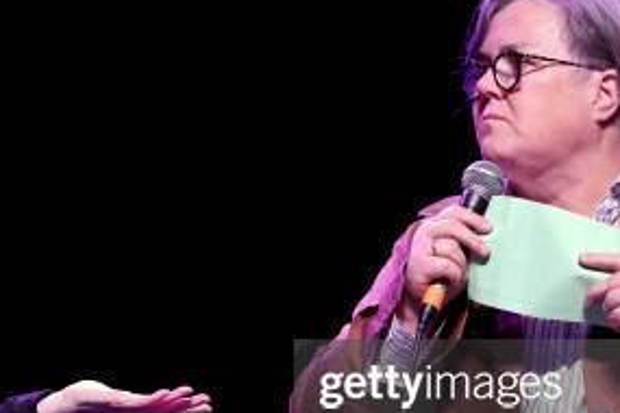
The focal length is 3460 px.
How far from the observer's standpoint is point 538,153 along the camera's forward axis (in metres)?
4.90

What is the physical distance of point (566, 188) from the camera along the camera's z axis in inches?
196

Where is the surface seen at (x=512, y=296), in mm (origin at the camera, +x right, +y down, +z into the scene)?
(268, 120, 4599)

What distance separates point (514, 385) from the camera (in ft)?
15.9

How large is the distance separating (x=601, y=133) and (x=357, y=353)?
0.49 m

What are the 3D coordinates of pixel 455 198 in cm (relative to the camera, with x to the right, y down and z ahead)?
(22, -1, 513)

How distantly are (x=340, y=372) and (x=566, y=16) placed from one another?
24.7 inches

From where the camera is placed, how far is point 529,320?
4.92 metres

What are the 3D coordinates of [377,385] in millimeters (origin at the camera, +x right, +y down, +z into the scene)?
(93, 248, 4786)

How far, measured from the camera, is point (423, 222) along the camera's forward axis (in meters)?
4.69

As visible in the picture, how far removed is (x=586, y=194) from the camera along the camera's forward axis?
496cm

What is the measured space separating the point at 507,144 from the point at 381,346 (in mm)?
350

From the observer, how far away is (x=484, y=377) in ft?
16.0

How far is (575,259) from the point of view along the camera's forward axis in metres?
4.54

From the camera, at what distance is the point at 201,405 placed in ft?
15.6

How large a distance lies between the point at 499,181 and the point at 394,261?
42 cm
